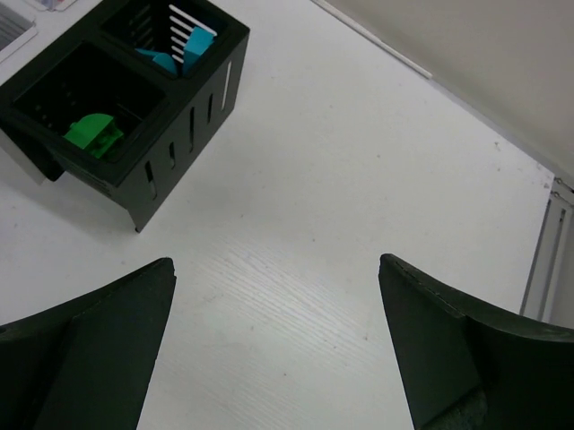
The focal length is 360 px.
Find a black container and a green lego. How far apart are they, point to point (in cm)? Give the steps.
Black container: pixel (184, 117), depth ≈ 29.2 cm
Green lego: pixel (94, 133), depth ≈ 29.4 cm
Difference across the image ≈ 7.7 cm
Depth difference = 29.4 − 29.2 = 0.2 cm
Distance = √(difference across the image² + depth difference²) = √(7.7² + 0.2²) = 7.7 cm
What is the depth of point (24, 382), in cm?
6.5
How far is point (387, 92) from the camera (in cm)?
51.4
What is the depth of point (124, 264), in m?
0.352
